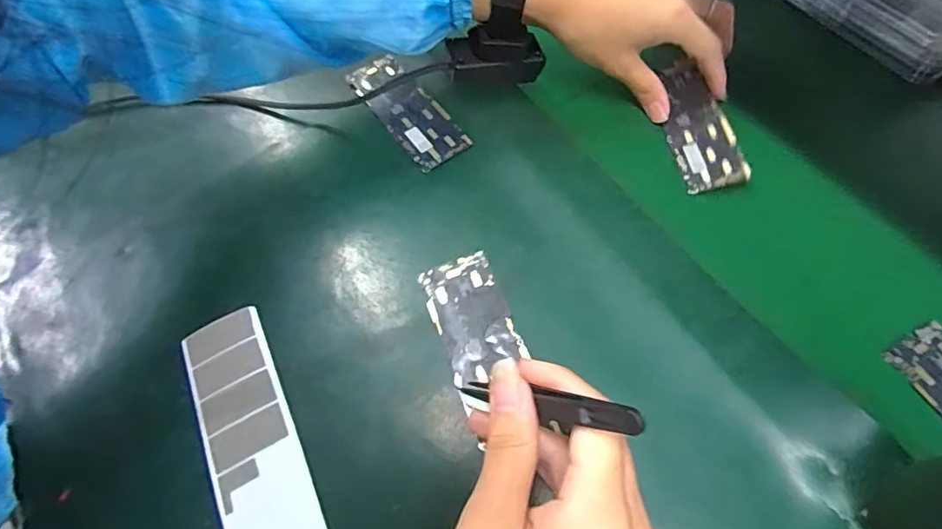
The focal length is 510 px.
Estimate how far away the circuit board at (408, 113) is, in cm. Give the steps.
Opposite edges: (365, 64), (449, 159)
Actual size ~ 10.1 cm
Apparent size = sqrt((449 - 365)**2 + (159 - 64)**2) = 127 px
Distance from the camera = focal length * actual size / apparent size = 510 * 10.1 / 127 = 40.6 cm
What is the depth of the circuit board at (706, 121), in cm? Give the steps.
Opposite edges: (673, 62), (725, 188)
Actual size ~ 10.5 cm
Apparent size = sqrt((725 - 673)**2 + (188 - 62)**2) = 136 px
Distance from the camera = focal length * actual size / apparent size = 510 * 10.5 / 136 = 39.4 cm
